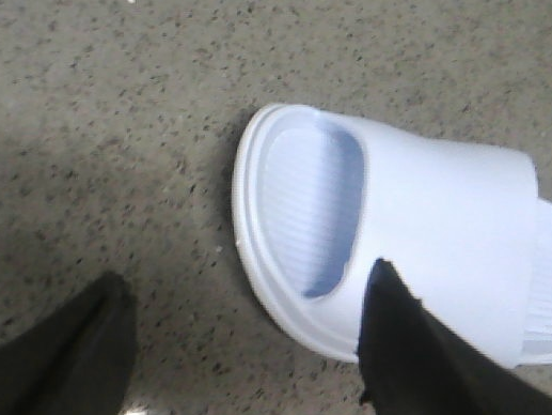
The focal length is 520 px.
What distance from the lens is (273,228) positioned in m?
0.207

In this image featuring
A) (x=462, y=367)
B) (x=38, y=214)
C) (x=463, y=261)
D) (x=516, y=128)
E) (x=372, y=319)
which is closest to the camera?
(x=462, y=367)

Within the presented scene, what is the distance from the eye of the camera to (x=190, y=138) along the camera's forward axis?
220 mm

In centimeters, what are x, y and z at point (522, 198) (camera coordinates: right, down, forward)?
(10.0, -0.4, 21.6)

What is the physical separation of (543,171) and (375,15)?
5.52 inches

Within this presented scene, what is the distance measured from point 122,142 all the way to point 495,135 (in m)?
0.214

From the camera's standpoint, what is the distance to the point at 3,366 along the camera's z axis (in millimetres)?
76

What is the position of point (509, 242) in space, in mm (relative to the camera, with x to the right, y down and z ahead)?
(93, 14, 213)

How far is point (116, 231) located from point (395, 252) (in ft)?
0.354

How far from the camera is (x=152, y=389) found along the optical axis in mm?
193

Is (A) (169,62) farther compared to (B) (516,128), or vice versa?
(B) (516,128)

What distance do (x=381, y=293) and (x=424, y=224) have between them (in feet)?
0.336

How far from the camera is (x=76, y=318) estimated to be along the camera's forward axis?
9.1 cm

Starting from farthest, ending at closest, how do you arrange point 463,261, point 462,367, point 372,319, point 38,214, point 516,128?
point 516,128
point 463,261
point 38,214
point 372,319
point 462,367

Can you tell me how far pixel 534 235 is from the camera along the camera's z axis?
21.5 centimetres

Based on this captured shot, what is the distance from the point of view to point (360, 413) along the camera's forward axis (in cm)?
23.2

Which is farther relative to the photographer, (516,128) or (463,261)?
(516,128)

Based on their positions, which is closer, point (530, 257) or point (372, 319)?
point (372, 319)

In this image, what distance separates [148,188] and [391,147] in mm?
99

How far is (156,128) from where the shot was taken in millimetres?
214

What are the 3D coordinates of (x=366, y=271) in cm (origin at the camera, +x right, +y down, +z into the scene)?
(3.5, 2.4, 20.3)

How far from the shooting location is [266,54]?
0.246 metres
